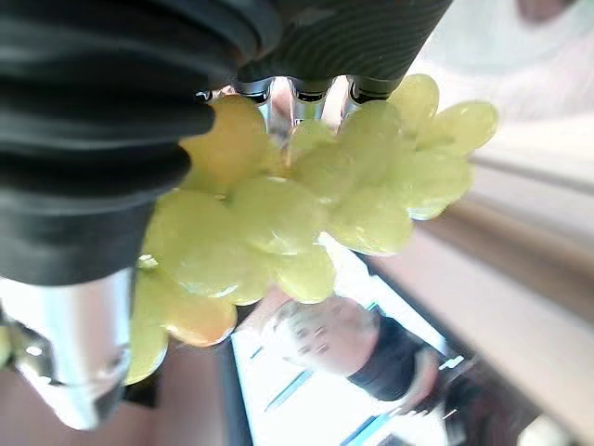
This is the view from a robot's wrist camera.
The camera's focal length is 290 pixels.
**Question:** Estimate depth: the surface at x=290, y=252. (in meters)
**Answer:** 0.09 metres.

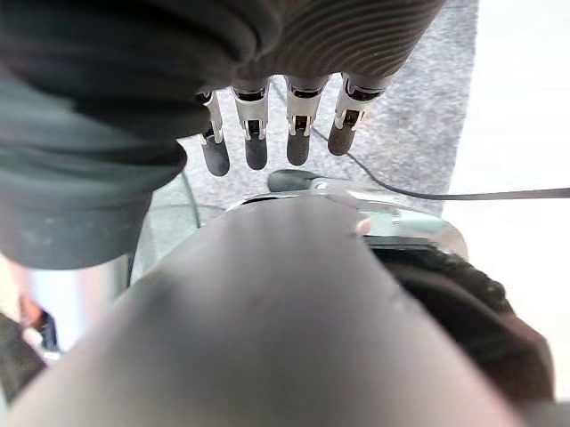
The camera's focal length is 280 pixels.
**Question:** Estimate depth: the surface at x=472, y=135. (in meters)
**Answer:** 0.62 metres.

